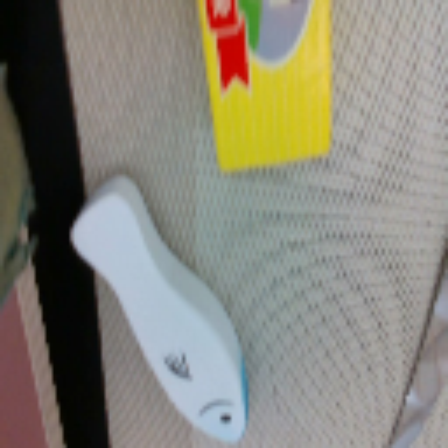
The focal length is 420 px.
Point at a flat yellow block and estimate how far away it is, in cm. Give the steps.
Location: (271, 78)
Endpoints: (211, 85), (330, 85)
Size in the image = 330 − 211 = 119 px
Physical size ≈ 3.4 cm
Depth = focal length × physical size / size in the image = 420 × 3.4 / 119 = 12.0 cm
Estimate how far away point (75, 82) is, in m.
0.146
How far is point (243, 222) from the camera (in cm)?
16.0
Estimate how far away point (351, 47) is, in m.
0.133
